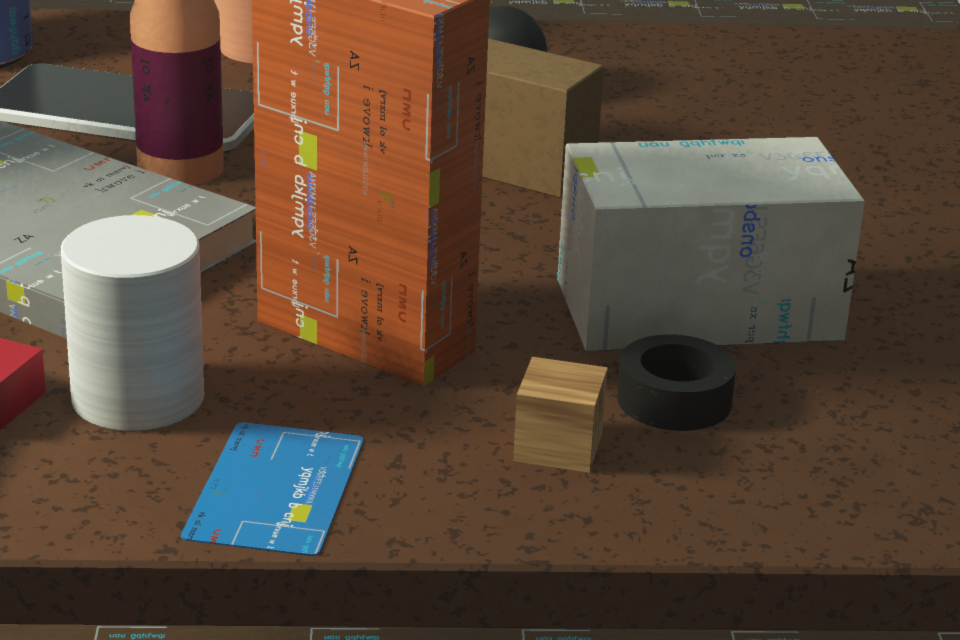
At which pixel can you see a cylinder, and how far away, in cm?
[133,322], 79.9 cm

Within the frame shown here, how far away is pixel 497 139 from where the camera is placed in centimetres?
104.2

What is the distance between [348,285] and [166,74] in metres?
0.20

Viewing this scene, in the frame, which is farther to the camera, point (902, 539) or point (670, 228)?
point (670, 228)

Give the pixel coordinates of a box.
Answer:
(707, 241)

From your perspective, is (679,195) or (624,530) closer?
(624,530)

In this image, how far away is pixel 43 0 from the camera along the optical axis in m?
3.11

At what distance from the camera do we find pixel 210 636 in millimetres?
1733

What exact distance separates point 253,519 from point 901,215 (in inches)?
16.75

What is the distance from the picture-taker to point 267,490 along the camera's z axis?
788 millimetres

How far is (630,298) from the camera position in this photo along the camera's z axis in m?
0.89

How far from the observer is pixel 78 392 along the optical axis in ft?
2.71

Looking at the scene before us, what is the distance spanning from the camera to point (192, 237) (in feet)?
2.69

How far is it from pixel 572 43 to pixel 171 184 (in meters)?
0.34

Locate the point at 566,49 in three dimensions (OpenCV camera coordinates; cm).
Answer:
(5.3, -16.6, 122.7)

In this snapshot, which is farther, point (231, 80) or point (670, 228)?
point (231, 80)

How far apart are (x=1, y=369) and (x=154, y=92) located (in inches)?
9.21

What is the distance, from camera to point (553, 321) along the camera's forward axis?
0.92 m

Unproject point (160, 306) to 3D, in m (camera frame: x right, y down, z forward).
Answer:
(-0.128, -0.005, 0.800)
